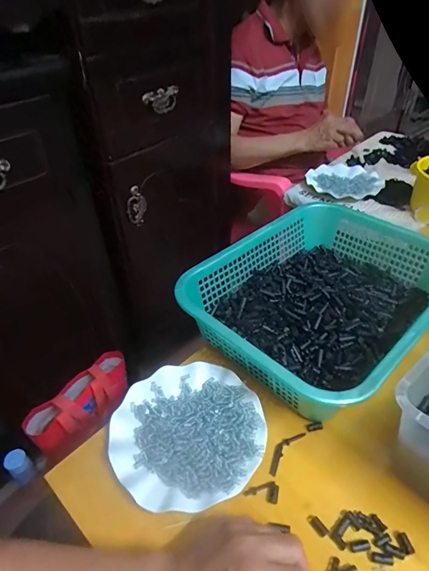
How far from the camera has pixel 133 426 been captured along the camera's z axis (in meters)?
0.47

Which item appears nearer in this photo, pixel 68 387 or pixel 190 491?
pixel 190 491

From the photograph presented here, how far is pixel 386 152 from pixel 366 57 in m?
1.58

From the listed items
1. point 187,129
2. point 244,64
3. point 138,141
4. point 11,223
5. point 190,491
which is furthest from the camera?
point 244,64

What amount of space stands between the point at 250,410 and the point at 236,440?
0.04m

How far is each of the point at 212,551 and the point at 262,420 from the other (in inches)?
6.29

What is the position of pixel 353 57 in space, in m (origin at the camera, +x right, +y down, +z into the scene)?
(0.580, -0.955, 1.568)

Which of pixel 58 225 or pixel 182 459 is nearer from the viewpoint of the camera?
pixel 182 459

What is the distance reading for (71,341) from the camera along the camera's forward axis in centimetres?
88.3

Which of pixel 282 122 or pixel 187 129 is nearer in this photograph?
pixel 187 129

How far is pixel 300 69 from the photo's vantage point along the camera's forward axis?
1.09m

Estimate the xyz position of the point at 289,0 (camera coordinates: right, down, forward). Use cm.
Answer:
(20.1, -76.1, 100.0)

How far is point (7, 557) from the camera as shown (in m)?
0.30

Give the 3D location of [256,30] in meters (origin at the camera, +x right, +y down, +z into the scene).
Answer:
(0.114, -0.698, 1.026)

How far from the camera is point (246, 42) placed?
100.7 centimetres

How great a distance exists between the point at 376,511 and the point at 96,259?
660 millimetres

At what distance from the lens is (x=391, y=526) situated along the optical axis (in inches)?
15.03

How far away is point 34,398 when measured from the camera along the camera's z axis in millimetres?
843

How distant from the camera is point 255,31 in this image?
102.3 cm

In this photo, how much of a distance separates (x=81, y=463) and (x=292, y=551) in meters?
0.25

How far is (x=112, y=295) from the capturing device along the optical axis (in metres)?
0.88

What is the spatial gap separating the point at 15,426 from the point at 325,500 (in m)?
0.73

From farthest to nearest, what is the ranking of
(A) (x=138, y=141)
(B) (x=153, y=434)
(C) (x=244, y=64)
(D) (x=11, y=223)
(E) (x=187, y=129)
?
(C) (x=244, y=64) → (E) (x=187, y=129) → (A) (x=138, y=141) → (D) (x=11, y=223) → (B) (x=153, y=434)
